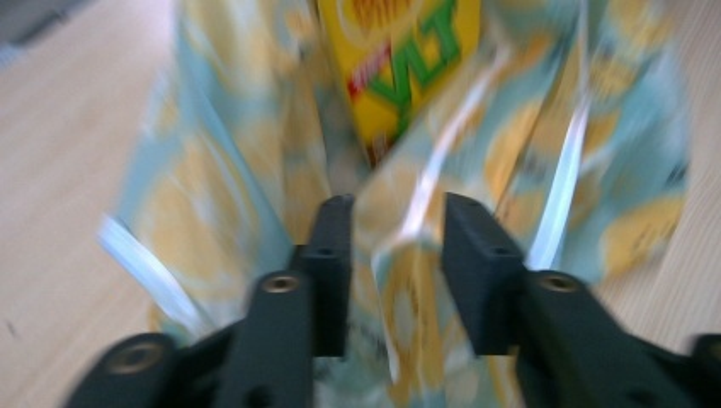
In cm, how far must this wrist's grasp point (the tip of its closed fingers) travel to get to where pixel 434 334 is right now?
5.8

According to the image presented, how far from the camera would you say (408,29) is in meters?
0.149

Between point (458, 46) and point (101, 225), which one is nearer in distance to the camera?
point (458, 46)

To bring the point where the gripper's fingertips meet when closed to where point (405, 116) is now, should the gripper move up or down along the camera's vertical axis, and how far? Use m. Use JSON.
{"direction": "up", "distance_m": 0.051}

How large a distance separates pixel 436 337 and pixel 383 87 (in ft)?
0.356

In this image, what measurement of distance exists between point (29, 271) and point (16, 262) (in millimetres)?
16

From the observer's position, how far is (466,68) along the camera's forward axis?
0.175m

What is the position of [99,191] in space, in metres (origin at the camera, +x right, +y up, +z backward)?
(-0.183, 0.009, -0.256)

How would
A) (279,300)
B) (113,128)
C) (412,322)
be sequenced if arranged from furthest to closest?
(113,128)
(412,322)
(279,300)

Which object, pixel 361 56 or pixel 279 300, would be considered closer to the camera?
pixel 279 300

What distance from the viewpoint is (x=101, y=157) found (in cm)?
27.4

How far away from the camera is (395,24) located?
14.5 centimetres

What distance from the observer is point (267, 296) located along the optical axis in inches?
2.54

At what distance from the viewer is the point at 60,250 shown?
0.774ft

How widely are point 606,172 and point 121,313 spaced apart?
0.259m

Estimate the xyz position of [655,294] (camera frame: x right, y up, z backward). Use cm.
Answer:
(12.4, -3.8, -15.3)

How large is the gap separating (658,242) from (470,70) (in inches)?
4.47

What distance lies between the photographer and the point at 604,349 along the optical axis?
5.2 cm

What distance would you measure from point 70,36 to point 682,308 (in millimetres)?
542

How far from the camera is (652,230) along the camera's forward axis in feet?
0.531

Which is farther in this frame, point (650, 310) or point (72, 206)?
point (72, 206)

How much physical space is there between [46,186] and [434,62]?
0.291 m

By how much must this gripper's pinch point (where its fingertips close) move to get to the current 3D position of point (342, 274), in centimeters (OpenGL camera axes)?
(-1.3, -0.7, 3.9)

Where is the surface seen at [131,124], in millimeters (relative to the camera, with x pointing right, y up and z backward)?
(-179, 62, -286)

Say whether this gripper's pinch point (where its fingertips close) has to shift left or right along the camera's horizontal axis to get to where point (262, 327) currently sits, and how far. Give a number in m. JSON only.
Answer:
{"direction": "left", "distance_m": 0.025}

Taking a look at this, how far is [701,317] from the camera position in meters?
0.147

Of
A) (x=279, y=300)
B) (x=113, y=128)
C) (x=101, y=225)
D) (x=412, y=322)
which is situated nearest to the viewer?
(x=279, y=300)
